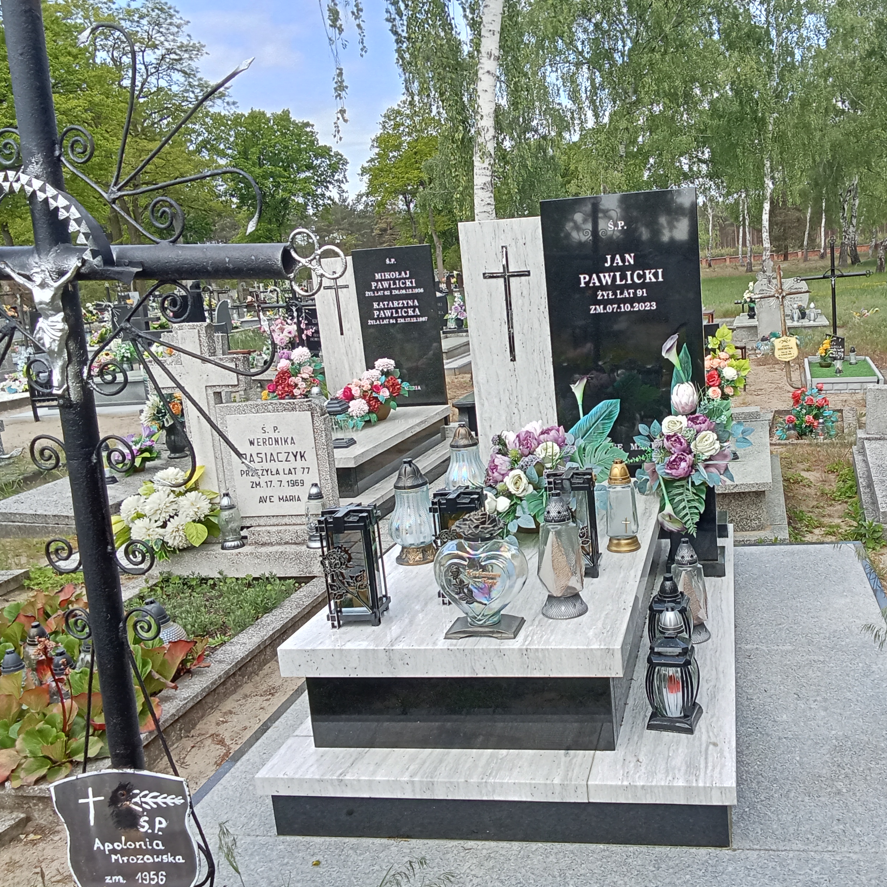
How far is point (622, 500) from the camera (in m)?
2.98
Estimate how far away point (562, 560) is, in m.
2.42
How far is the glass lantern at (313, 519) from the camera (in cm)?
431.0
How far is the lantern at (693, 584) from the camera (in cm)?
309.6
